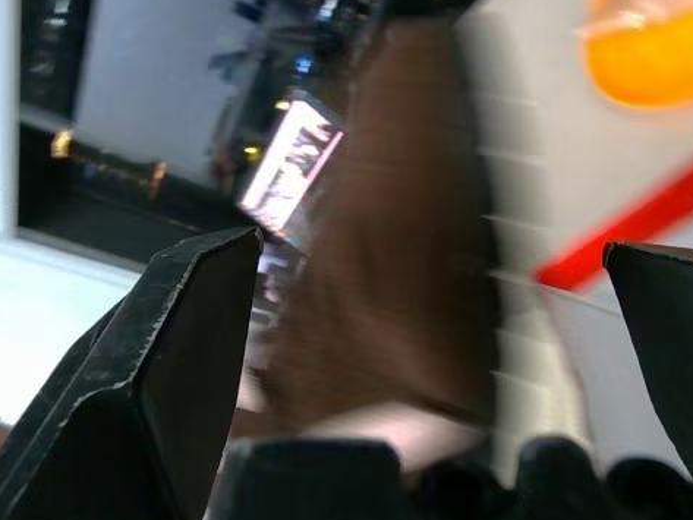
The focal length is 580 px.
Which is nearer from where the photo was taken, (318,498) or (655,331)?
(318,498)

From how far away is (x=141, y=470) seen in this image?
64 mm

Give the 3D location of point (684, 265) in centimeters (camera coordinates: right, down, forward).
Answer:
(4.6, 0.1, 7.4)

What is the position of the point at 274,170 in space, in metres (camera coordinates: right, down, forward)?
(-0.108, -0.137, 0.884)

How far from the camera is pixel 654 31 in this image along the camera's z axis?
0.33 metres

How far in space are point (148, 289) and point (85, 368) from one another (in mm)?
12

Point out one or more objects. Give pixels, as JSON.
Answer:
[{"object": "blurred brown shoe", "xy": [396, 254]}]

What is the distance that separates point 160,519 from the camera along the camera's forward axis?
0.07m

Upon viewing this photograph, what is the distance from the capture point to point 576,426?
0.920ft

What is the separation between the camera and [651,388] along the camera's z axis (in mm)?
86

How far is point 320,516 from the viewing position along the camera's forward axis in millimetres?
46

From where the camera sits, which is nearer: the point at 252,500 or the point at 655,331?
the point at 252,500

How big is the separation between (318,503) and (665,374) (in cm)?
5.9

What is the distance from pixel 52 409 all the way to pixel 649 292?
0.08 meters

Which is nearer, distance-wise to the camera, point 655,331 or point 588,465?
point 588,465

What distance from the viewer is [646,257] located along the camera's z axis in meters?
0.09

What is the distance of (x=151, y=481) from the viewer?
2.55 inches
